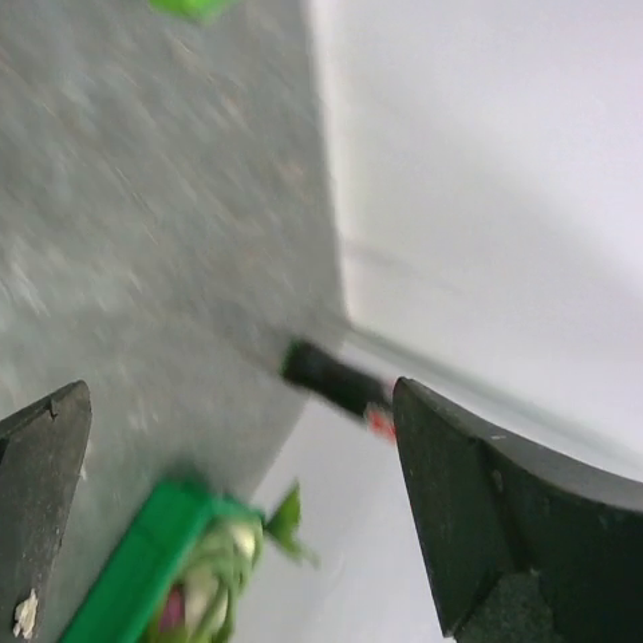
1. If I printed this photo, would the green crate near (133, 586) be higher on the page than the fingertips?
No
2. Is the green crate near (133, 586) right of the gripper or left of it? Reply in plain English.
Left!
